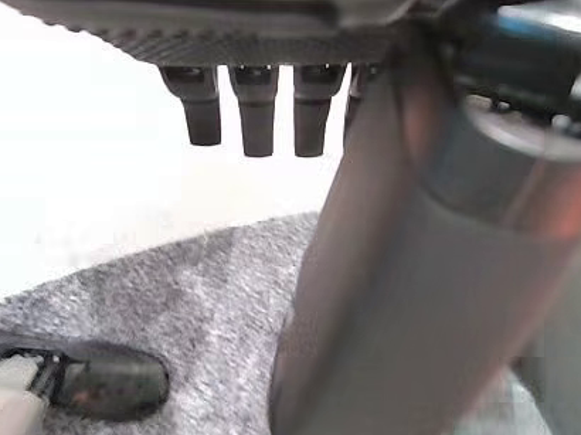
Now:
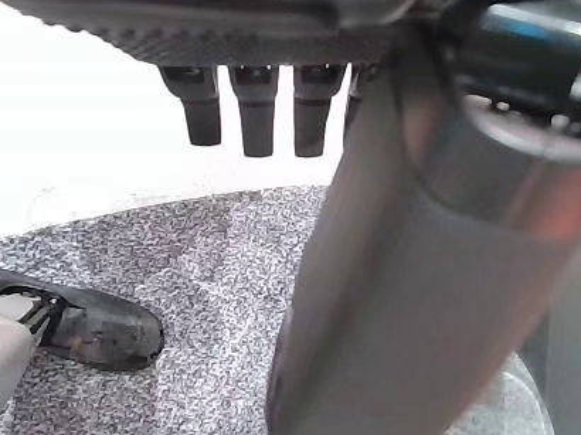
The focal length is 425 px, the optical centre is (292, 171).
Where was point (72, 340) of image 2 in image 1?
[78, 396]
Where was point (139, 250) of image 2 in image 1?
[137, 296]
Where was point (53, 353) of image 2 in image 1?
[60, 411]
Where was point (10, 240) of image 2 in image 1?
[8, 300]
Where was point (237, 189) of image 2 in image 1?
[231, 224]
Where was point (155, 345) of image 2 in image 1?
[160, 390]
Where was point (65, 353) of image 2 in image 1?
[72, 409]
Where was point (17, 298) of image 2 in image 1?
[19, 360]
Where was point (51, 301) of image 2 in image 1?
[54, 359]
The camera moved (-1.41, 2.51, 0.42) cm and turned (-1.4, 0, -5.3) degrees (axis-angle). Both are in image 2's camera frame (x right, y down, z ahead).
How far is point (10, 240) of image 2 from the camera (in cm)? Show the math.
Same point in image 1: (8, 300)
Lens distortion: small
With the camera's turn undone = (8, 300) rotated by (1.4, 0, 5.3) degrees = (0, 262)
Shift in y = 262 - 240 = 22 px
Pixels from centre = 262 - 171 = 91 px
Depth = (focal length * move down - pixels from centre * move ahead) / shift = (425 * 2.51 - 91 * 0.42) / 22 = (1066.75 - 38.22) / 22 = 1028.53 / 22 = 46.8 cm
